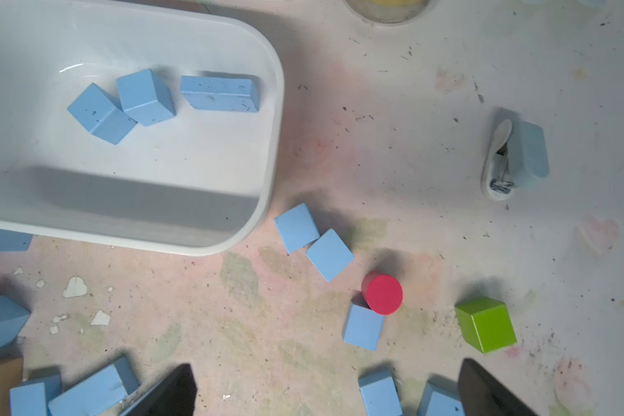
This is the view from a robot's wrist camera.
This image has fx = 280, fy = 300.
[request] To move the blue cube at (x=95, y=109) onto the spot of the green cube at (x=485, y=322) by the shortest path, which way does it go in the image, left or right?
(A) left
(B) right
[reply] B
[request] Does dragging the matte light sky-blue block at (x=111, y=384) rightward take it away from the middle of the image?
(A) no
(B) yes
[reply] A
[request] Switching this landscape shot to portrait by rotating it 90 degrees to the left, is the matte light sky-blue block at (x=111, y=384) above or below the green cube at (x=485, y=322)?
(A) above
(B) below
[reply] B
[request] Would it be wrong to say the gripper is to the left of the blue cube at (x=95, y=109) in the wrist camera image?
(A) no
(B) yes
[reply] B
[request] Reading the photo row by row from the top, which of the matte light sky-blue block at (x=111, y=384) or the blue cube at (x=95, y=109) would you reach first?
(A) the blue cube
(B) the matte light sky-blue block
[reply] A
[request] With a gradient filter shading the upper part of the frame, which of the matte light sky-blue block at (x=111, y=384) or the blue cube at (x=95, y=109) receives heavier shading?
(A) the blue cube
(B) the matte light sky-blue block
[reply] A
